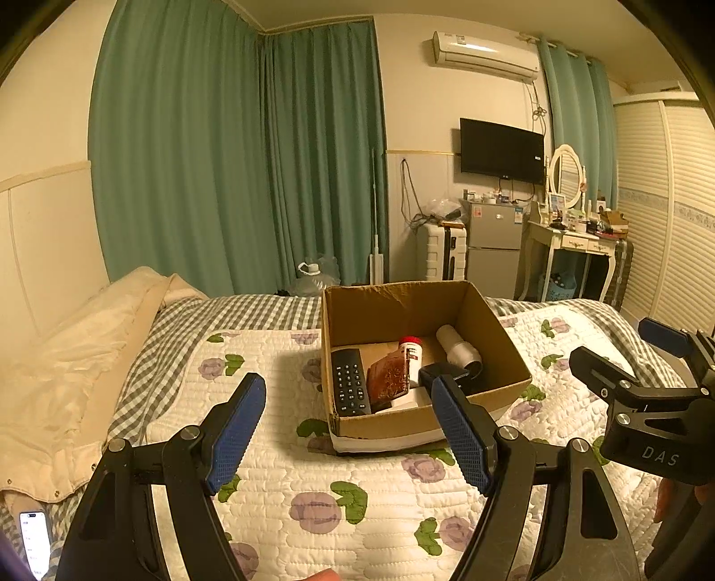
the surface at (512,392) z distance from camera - 9.5 inches
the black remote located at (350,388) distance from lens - 13.4 inches
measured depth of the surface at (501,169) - 64.7 inches
